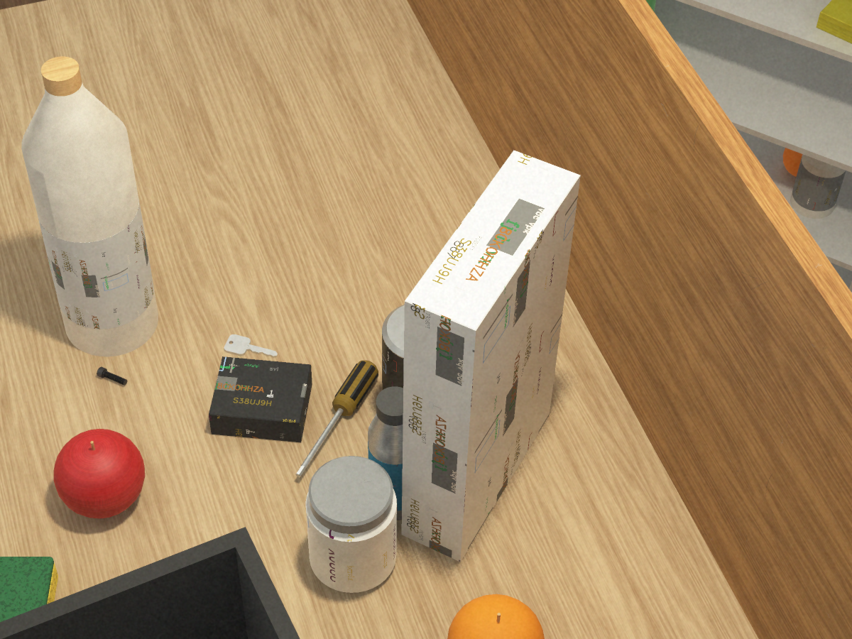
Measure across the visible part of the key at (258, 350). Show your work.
True size ≈ 4.9 cm
Endpoints: (227, 342), (277, 355)
Size in pixels = sqrt((277 - 227)^2 + (355 - 342)^2) = 52 px
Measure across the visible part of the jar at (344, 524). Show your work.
True size ≈ 7.1 cm
Endpoints: (307, 524), (396, 524)
Size in pixels = 396 - 307 = 89 px
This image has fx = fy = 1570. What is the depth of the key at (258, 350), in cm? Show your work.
Distance = focal length * true size / size in pixels = 1570 * 4.9 / 52 = 147.9 cm
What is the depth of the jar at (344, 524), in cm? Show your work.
Distance = focal length * true size / size in pixels = 1570 * 7.1 / 89 = 125.2 cm
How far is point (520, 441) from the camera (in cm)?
136.4
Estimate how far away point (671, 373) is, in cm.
132.5
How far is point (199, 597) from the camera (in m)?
1.103
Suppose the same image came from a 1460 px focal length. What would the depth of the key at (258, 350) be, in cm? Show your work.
Distance = focal length * true size / size in pixels = 1460 * 4.9 / 52 = 137.6 cm
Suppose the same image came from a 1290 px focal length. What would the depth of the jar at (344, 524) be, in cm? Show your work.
Distance = focal length * true size / size in pixels = 1290 * 7.1 / 89 = 102.9 cm
